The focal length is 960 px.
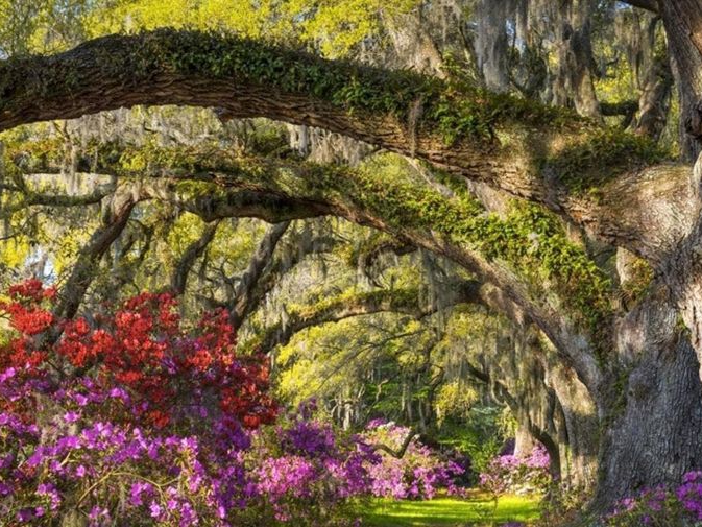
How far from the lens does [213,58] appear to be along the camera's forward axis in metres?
6.15

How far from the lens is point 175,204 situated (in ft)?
32.2

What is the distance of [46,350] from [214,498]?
8.25 ft

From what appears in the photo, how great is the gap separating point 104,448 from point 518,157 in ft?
10.4

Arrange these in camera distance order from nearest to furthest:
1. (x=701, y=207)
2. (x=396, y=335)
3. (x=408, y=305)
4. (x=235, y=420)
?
(x=701, y=207), (x=235, y=420), (x=408, y=305), (x=396, y=335)

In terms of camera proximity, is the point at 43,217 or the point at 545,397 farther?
the point at 545,397

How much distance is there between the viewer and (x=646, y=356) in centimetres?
721

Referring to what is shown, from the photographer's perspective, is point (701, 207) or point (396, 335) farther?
point (396, 335)

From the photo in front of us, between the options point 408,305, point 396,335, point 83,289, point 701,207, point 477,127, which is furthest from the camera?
point 396,335

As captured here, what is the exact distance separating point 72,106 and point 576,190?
3.17m

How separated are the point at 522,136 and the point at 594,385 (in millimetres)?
2592

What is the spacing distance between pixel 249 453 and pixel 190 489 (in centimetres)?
391

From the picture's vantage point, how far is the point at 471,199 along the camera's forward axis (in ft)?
27.4

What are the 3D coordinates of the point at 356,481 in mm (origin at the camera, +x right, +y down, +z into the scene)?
(51, 2222, 9760)

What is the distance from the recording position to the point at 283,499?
29.6 feet

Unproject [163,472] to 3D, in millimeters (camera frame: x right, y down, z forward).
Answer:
(-1142, 1270, 5762)

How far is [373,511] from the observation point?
15.2m

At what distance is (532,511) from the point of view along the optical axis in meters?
15.3

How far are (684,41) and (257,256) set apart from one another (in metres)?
6.67

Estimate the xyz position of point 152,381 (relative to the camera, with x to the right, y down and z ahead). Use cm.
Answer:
(-151, 90, 721)

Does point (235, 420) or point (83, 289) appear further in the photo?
point (83, 289)

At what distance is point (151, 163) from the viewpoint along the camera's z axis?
9305 millimetres

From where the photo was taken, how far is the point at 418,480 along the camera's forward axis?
20.4m
